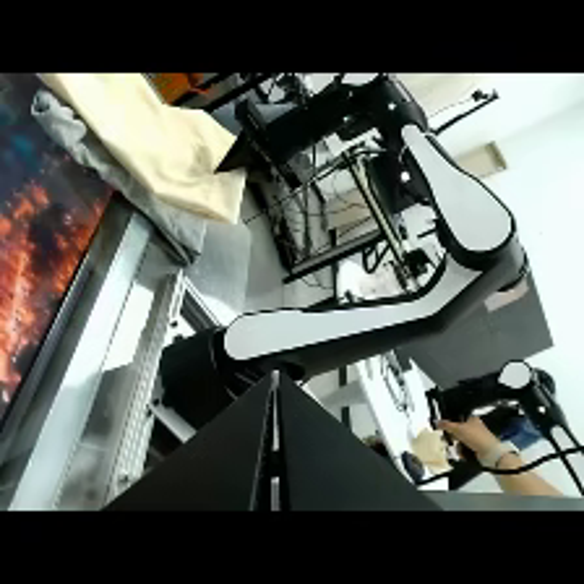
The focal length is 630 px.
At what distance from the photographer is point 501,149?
4.683m

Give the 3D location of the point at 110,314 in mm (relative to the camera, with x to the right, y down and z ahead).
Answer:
(-179, 14, 694)

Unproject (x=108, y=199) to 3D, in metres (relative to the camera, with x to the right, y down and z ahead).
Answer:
(-0.206, -0.129, 0.784)

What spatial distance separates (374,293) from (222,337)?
1.325 meters

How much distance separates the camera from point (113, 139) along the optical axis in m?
0.806

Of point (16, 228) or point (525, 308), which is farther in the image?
point (525, 308)

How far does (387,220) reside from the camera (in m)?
2.953

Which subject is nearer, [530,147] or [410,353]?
[410,353]

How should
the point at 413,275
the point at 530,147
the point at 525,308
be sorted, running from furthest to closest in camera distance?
the point at 530,147, the point at 413,275, the point at 525,308

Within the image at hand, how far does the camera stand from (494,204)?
22.71 inches

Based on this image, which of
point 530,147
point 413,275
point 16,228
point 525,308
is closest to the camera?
point 16,228

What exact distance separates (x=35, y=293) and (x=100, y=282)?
0.357ft

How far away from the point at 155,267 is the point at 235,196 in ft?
0.510

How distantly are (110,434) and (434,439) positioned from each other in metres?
1.288

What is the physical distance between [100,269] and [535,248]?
3765 millimetres

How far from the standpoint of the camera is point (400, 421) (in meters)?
1.752

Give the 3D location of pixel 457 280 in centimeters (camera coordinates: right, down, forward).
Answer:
(17.5, -2.0, 59.1)

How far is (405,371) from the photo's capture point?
6.645 ft

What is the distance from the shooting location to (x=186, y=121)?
0.959 m

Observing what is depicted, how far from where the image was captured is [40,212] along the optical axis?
0.653 meters

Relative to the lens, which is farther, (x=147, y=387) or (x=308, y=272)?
(x=308, y=272)

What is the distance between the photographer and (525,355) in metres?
1.896

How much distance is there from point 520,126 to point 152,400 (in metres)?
4.667
